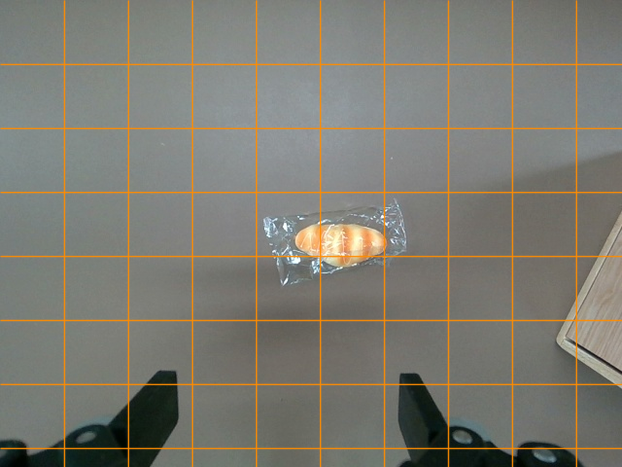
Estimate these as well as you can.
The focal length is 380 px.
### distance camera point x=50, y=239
Point x=50, y=239 sits about 21.3 inches away.

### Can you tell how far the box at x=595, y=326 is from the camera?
Estimated at 21.2 inches.

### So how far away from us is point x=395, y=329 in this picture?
About 22.7 inches from the camera.

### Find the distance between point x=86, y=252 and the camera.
It's about 21.5 inches away.

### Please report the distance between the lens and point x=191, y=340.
The camera is 22.4 inches from point x=191, y=340.

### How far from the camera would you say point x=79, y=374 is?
The camera is 22.4 inches from point x=79, y=374.

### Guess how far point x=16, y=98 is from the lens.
Roughly 20.2 inches from the viewpoint.

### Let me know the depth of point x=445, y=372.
I'd estimate 23.3 inches.

